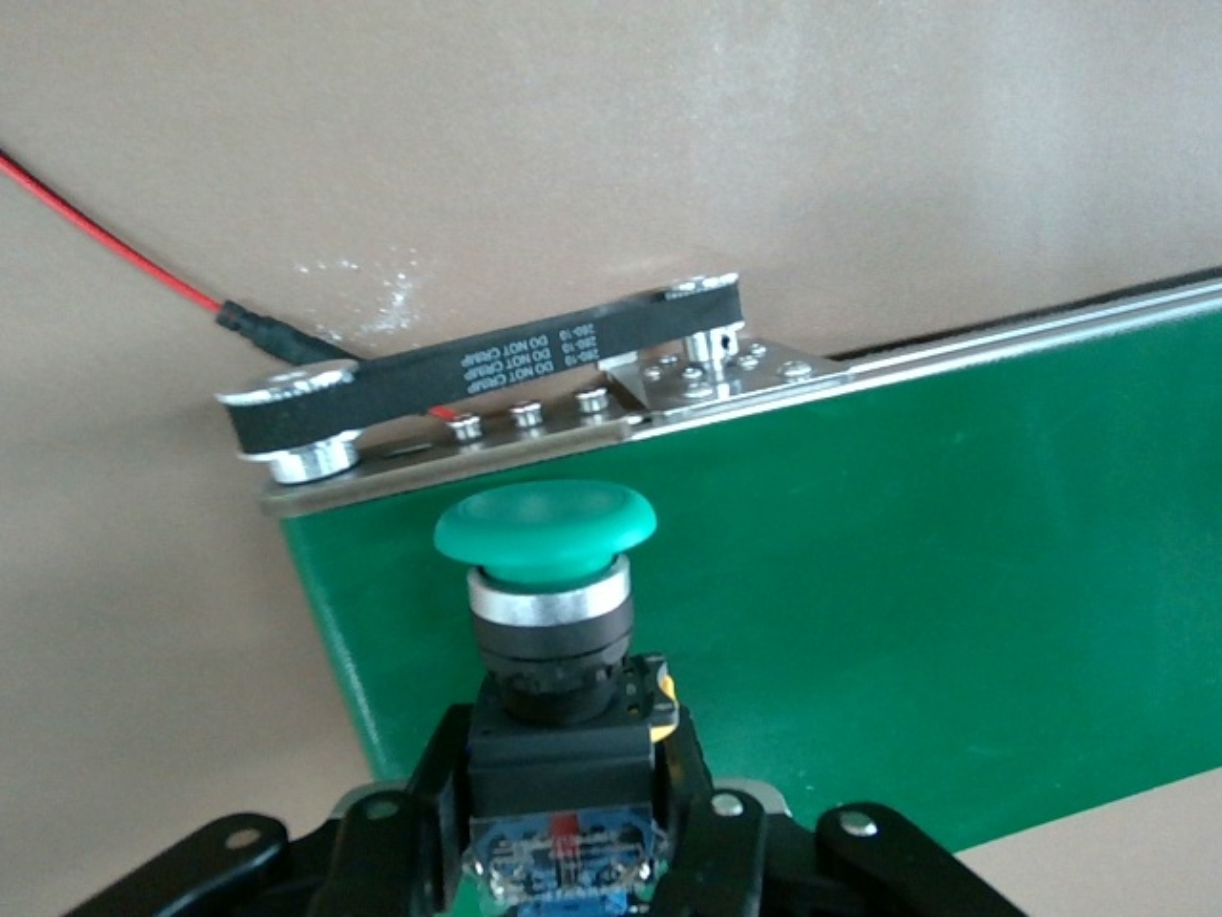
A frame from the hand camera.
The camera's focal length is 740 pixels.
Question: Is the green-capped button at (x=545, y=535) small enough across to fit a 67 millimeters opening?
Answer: yep

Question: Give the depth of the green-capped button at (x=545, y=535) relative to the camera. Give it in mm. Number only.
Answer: 123

